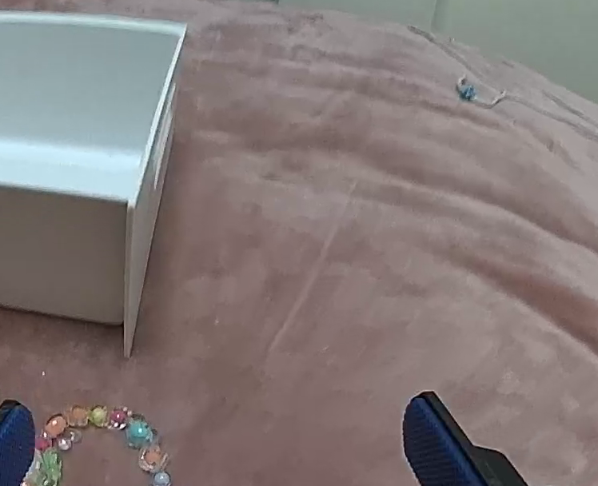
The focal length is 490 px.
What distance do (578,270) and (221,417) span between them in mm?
258

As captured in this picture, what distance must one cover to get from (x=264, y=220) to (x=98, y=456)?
172mm

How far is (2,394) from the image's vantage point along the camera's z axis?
0.183 m

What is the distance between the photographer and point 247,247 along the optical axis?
281 mm

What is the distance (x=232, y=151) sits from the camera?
35.5 cm

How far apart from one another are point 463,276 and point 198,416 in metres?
0.174

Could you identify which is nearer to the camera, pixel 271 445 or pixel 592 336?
pixel 271 445

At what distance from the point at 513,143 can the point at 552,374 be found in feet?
0.809

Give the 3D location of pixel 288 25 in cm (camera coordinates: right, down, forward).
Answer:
(-0.6, -27.3, 57.7)

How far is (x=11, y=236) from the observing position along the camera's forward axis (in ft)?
0.580

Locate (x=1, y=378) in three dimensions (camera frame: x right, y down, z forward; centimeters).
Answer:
(-13.5, 6.2, 18.9)

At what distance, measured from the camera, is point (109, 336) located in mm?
223

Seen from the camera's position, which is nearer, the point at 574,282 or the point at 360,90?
the point at 574,282

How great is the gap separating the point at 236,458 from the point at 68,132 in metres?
0.254

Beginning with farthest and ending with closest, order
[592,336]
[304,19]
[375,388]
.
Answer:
[304,19], [592,336], [375,388]

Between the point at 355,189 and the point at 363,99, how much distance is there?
0.430ft

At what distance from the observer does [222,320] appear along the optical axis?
0.787 ft

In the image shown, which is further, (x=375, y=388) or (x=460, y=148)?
(x=460, y=148)

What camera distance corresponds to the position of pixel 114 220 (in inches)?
6.74

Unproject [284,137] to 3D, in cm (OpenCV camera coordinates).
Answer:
(-1.0, -8.2, 37.5)

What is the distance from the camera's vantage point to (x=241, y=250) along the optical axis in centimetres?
27.8

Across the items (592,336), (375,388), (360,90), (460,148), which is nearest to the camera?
(375,388)

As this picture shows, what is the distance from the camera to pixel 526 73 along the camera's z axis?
608 mm
